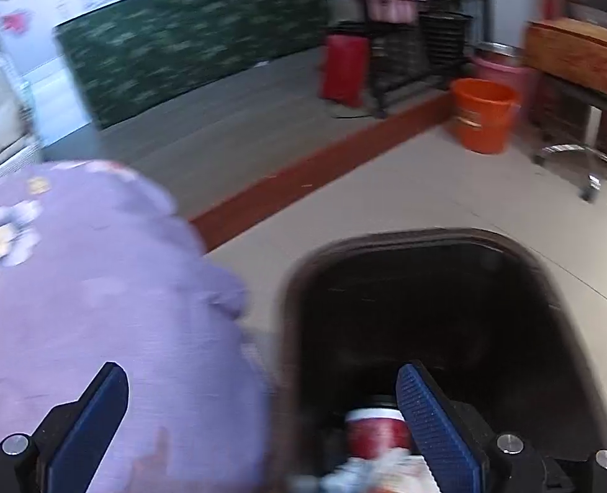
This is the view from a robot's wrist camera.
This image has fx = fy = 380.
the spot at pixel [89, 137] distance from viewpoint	202 cm.
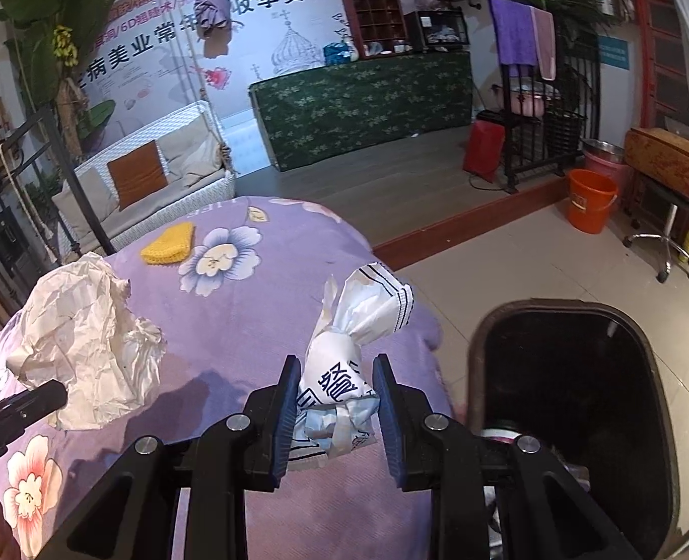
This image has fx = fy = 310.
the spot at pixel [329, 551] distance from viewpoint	13 cm.
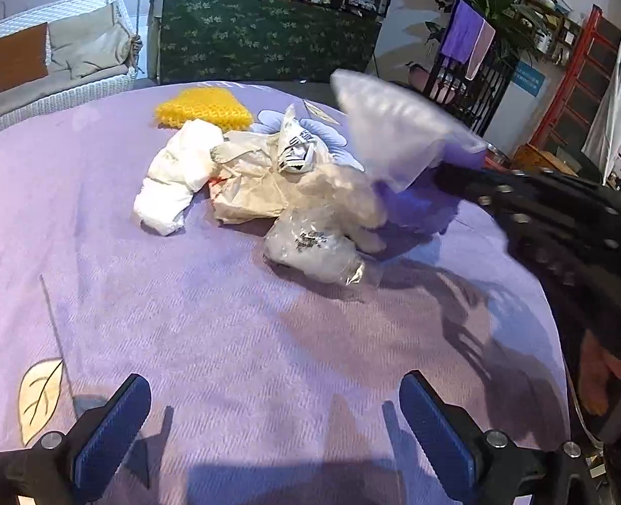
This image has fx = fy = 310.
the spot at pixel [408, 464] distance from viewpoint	12 cm.
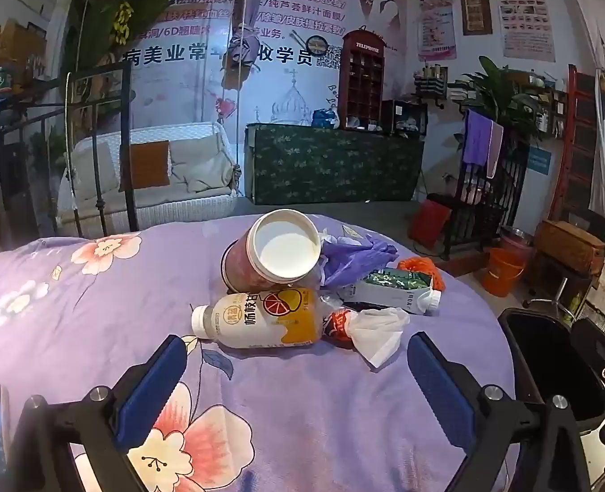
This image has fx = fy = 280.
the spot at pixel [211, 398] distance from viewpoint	21 cm.
